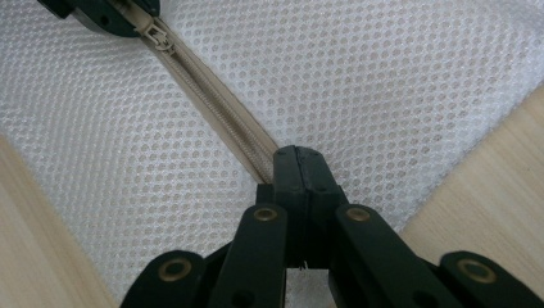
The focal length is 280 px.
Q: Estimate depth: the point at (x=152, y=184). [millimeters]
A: 116mm
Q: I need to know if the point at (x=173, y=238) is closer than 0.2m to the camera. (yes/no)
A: Yes
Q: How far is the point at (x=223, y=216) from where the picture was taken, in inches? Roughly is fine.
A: 4in
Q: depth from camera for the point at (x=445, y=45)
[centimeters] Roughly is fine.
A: 11cm
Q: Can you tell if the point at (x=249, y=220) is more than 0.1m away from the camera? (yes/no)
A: No
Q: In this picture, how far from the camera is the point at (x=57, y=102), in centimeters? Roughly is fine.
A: 12cm
